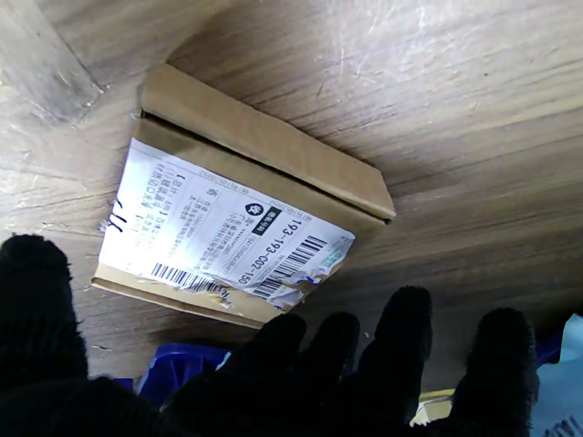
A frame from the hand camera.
Q: If you measured from the camera, would pixel (490, 98) or pixel (128, 40) be closer?
A: pixel (128, 40)
Q: Between pixel (44, 230) and pixel (313, 33), what's the distance?
A: roughly 6.7 inches
Q: For this image, determine the depth of pixel (435, 347).
A: roughly 11.7 inches
Q: What's the camera depth reading for pixel (313, 33)?
A: roughly 4.5 inches
Q: Depth check: is pixel (300, 45) in front of pixel (44, 230) from the camera's point of view?
A: yes
Q: What's the length of the vector from pixel (300, 45) to pixel (490, 98)?
A: roughly 3.1 inches
Q: Please compute the straight-line distance between pixel (435, 347) and pixel (128, 40).
A: roughly 12.4 inches
Q: What's the depth to pixel (500, 107)?
A: roughly 5.4 inches
